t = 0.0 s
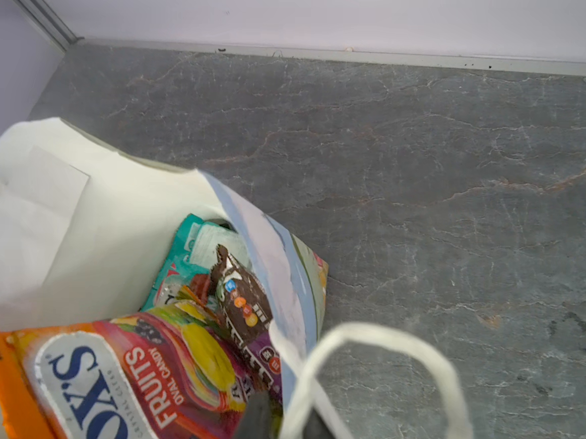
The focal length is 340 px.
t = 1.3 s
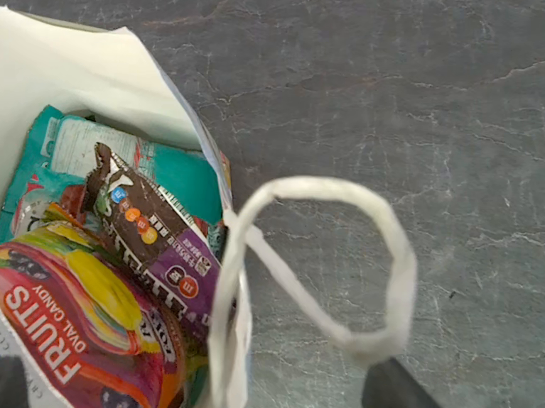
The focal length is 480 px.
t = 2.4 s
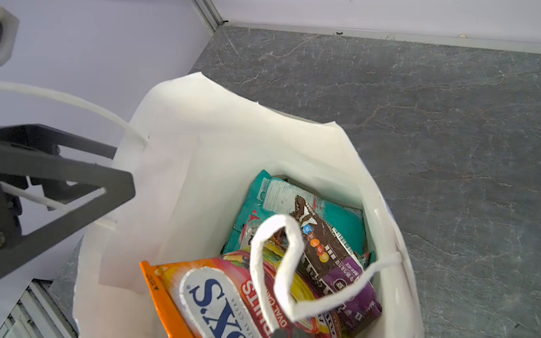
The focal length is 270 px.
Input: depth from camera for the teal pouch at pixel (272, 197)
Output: The teal pouch at pixel (272, 197) appears at a camera distance of 11.4 inches.
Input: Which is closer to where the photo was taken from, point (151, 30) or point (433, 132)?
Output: In this photo, of point (151, 30) and point (433, 132), the one closer to the camera is point (433, 132).
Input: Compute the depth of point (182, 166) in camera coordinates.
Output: The range from the camera to point (182, 166) is 9.2 inches.
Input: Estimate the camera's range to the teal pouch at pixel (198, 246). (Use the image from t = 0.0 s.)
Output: The teal pouch at pixel (198, 246) has a depth from the camera of 10.3 inches.
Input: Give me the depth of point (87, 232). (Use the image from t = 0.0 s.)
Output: Measured from the camera, point (87, 232) is 8.5 inches away.
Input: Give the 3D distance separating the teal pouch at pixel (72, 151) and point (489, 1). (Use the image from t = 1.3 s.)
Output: In the real scene, the teal pouch at pixel (72, 151) and point (489, 1) are separated by 14.3 inches, point to point.
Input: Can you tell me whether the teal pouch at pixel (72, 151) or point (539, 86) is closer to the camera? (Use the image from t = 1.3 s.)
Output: Of the teal pouch at pixel (72, 151) and point (539, 86), the one in front from the camera's view is the teal pouch at pixel (72, 151).
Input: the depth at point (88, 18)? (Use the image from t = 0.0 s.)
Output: The picture puts point (88, 18) at a depth of 24.7 inches.
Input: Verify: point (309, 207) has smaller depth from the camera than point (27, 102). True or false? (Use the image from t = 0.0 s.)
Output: True
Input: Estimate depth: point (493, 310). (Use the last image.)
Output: Along the camera's viewing axis, point (493, 310) is 11.1 inches out.
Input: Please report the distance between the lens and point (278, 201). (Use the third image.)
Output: The distance between the lens and point (278, 201) is 11.2 inches.
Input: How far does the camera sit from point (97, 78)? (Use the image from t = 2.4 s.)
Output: From the lens, point (97, 78) is about 23.8 inches away.
